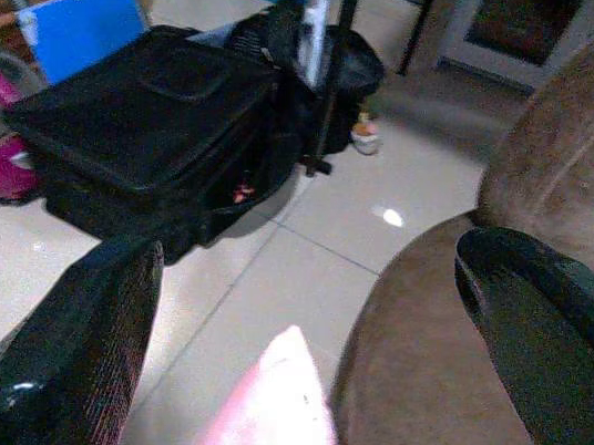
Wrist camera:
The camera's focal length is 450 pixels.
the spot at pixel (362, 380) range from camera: 44.4 centimetres
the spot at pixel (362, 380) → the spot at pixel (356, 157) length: 80.2 centimetres
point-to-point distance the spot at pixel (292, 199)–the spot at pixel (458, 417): 71.7 centimetres
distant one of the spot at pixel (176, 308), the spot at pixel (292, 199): the spot at pixel (292, 199)
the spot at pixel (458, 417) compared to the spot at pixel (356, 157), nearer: the spot at pixel (458, 417)
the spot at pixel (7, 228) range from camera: 93.0 centimetres
